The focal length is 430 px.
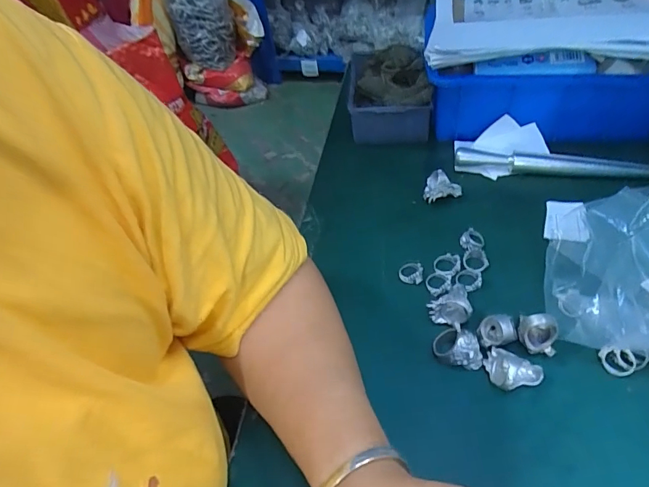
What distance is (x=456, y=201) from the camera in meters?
0.43

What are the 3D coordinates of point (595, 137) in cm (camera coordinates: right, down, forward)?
(31.3, -12.2, 47.0)

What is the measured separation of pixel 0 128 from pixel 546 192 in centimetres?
43.6

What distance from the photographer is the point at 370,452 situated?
0.696ft

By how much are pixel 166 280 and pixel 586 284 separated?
0.29 meters

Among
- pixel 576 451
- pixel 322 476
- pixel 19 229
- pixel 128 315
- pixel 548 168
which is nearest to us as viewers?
pixel 19 229

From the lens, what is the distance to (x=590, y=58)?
0.41 metres

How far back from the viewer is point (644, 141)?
45.1cm

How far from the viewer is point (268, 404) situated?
0.861ft

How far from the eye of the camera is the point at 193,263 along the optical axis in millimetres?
209

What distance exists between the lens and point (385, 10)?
2.29 metres

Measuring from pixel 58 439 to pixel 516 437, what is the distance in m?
0.26

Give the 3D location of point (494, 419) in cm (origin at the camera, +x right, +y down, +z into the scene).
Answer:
(12.0, 12.5, 29.3)

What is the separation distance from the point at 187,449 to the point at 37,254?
116mm

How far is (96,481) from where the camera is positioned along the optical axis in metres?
0.17

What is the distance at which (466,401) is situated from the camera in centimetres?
30.6

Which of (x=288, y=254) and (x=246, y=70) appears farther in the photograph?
(x=246, y=70)

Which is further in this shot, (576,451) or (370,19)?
(370,19)

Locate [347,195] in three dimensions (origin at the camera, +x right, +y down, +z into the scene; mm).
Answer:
(27, -53, 473)

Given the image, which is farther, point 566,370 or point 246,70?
point 246,70

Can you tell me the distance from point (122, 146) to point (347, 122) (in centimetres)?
35.6

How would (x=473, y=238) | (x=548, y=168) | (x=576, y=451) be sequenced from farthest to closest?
(x=548, y=168) → (x=473, y=238) → (x=576, y=451)

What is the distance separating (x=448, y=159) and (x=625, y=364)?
25.9 cm
